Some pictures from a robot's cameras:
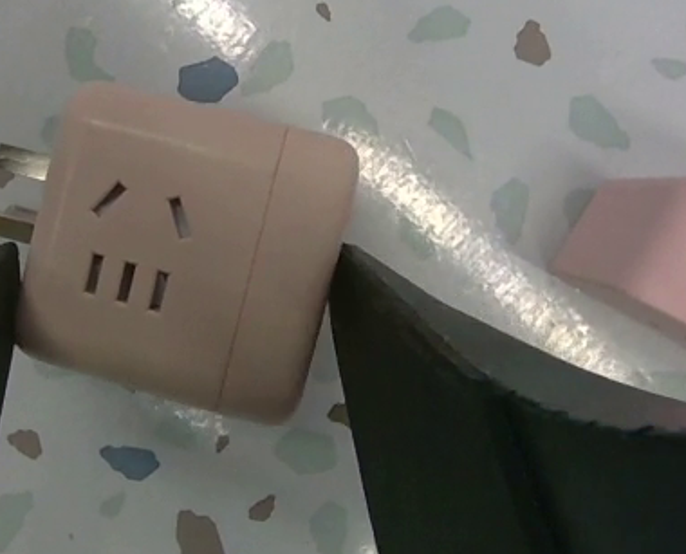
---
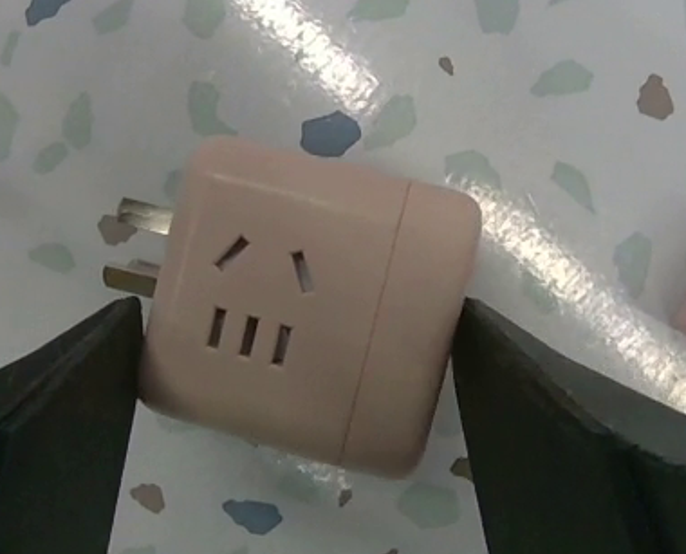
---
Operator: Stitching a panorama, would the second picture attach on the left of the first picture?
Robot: yes
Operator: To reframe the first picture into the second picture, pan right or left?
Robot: left
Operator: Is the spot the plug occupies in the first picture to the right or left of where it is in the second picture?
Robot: left
